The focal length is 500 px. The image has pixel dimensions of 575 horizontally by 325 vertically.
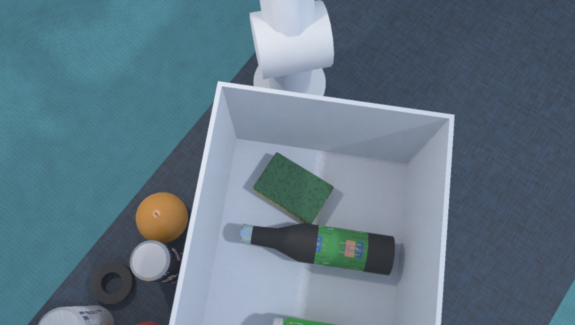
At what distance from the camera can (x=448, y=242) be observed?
803 millimetres

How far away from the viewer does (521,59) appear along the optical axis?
889mm

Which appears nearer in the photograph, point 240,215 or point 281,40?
point 281,40

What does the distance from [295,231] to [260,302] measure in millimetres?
128

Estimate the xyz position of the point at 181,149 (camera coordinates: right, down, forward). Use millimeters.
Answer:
(-178, -22, 839)

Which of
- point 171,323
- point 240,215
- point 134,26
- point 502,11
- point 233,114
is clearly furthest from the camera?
point 134,26

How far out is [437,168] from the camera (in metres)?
0.65

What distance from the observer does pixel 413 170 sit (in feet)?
2.56

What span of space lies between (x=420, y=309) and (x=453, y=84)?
1.384 feet

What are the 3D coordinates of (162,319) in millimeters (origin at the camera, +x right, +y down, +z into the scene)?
(-192, 242, 768)

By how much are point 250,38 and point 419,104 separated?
3.913ft

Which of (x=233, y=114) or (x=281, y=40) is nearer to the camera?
(x=281, y=40)

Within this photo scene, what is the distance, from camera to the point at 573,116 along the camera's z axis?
2.828ft

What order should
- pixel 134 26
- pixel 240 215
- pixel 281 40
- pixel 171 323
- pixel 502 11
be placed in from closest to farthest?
pixel 171 323
pixel 281 40
pixel 240 215
pixel 502 11
pixel 134 26

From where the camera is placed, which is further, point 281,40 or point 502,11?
point 502,11

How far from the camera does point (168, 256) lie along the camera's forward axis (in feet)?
2.18

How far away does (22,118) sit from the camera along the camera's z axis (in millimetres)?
1838

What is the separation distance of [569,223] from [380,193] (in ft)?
1.02

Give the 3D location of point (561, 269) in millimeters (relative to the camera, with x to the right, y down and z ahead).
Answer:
(434, 170, 794)

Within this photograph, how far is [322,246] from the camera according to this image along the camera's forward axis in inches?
29.02

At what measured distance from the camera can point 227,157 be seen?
0.77 metres

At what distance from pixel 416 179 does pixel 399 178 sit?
0.245ft

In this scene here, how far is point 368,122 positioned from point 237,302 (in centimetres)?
34.3
